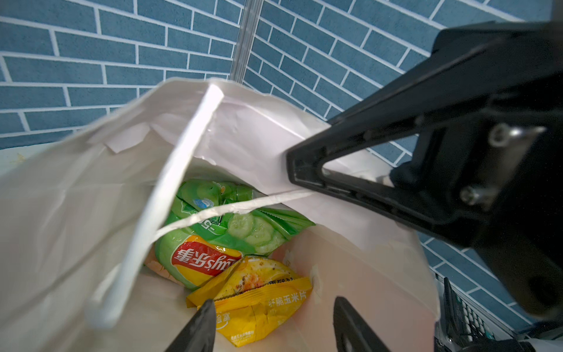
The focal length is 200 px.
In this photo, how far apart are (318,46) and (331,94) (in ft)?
0.37

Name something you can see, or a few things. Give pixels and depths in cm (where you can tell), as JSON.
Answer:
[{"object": "white cord handles", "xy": [170, 188]}, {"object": "green chip bag", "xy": [225, 225]}, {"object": "yellow bag", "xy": [262, 304], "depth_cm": 20.4}]

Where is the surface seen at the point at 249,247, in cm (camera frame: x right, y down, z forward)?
(-2.7, 5.6, 21.6)

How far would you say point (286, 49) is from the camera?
1.795ft

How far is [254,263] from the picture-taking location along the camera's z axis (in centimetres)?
22.0

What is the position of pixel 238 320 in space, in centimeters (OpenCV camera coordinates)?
(-3.5, 11.6, 19.2)

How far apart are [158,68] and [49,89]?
0.631 ft

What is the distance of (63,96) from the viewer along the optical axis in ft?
1.16

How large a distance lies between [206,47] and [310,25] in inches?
10.69

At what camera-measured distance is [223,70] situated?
606 millimetres

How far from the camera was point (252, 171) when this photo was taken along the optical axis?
0.325 ft

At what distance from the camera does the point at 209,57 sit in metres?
0.54

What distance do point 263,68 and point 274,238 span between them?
21.93 inches

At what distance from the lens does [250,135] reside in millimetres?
90

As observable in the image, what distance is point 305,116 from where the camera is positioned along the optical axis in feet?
0.28

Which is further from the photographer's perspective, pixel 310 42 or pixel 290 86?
pixel 290 86

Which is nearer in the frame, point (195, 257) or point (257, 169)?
point (257, 169)

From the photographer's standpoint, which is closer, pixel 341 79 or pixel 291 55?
pixel 341 79
